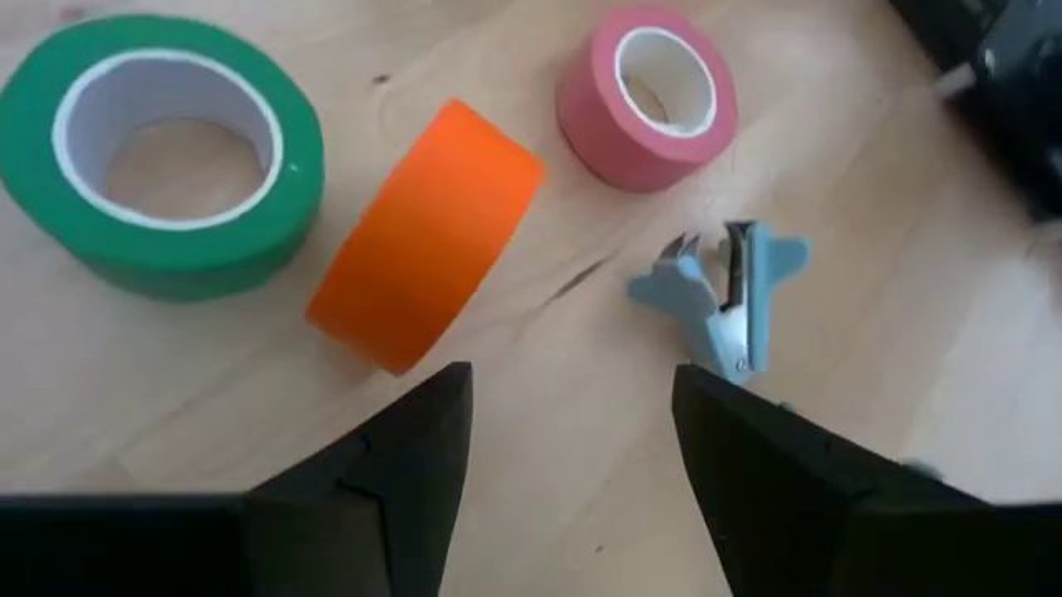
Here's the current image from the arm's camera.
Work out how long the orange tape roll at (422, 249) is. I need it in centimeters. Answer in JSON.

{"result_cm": 5.3}

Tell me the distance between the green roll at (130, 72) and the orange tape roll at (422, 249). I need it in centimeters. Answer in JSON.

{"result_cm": 8.1}

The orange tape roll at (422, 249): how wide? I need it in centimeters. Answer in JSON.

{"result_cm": 2.3}

